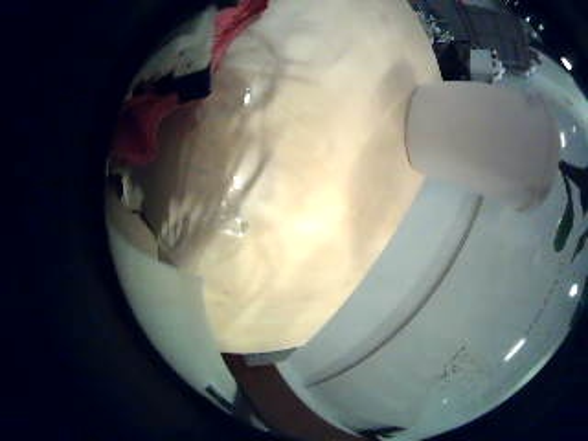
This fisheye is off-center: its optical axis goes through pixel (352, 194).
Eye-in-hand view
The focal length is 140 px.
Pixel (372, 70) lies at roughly 5 inches from the camera.
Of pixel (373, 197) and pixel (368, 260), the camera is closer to pixel (373, 197).
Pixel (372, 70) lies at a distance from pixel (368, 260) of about 12 inches.
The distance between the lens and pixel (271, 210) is 4 inches.
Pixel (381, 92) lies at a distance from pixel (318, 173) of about 5 inches.
